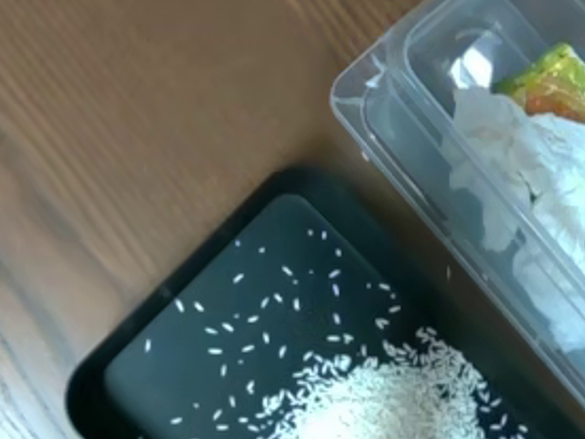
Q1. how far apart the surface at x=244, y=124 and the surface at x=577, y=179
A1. around 19.5 cm

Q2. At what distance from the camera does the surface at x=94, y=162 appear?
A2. around 39.6 cm

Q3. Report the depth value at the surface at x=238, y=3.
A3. around 42.2 cm

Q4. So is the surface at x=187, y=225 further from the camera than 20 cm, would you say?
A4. yes

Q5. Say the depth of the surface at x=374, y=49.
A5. around 42.9 cm

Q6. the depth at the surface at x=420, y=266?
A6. around 42.0 cm

